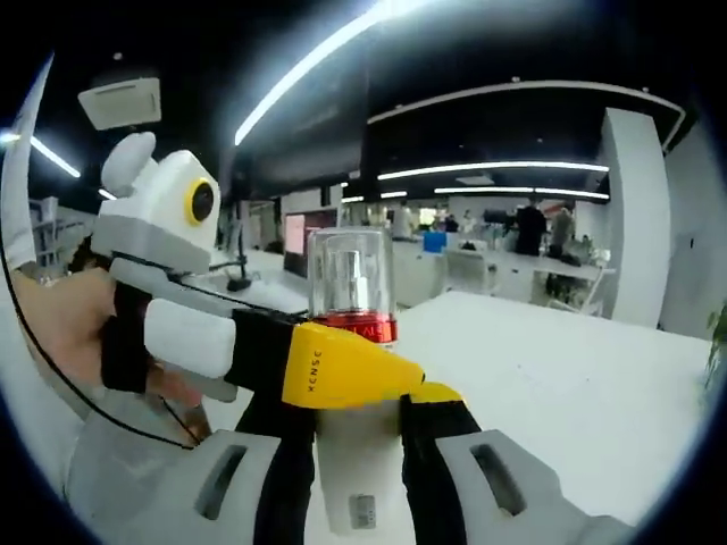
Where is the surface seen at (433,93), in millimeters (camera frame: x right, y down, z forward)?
(880, -2158, 2196)

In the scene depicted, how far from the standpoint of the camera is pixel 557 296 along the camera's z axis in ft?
6.424

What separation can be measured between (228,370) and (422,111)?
363.9 cm

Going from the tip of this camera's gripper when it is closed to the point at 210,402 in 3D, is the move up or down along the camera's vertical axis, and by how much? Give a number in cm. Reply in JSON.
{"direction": "down", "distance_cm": 20.8}

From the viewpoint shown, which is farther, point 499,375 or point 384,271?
point 499,375

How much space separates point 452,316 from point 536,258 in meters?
2.671

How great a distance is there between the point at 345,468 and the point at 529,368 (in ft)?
1.924

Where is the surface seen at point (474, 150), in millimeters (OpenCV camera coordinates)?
(2023, -2180, 3517)

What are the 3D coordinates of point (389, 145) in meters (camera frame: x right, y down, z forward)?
(0.531, -2.332, 3.945)

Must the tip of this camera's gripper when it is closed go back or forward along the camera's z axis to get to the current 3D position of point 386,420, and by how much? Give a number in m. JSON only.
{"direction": "back", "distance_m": 0.043}

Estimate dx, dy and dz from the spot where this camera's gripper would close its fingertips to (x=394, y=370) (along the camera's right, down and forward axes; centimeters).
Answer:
(0.1, -2.2, -5.1)

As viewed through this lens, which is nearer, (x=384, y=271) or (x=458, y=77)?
(x=384, y=271)

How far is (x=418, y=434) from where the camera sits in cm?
6.5

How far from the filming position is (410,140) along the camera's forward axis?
3623 millimetres

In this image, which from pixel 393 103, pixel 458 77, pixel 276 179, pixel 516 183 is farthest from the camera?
pixel 516 183

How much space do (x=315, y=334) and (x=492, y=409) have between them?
1.503 ft

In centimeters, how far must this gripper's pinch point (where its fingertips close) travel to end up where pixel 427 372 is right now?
44.2

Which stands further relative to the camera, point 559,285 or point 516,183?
point 516,183

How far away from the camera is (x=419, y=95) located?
2294mm

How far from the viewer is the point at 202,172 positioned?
0.108 metres

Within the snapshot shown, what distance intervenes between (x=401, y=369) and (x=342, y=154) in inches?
20.58

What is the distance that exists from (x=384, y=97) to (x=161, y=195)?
10.551 ft

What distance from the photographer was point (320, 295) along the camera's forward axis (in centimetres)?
9.5

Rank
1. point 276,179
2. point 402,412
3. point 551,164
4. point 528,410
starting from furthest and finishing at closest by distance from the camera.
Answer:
1. point 551,164
2. point 276,179
3. point 528,410
4. point 402,412

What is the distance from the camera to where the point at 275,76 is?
1599mm

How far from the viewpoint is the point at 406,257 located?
284.3 centimetres

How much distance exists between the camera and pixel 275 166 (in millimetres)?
709
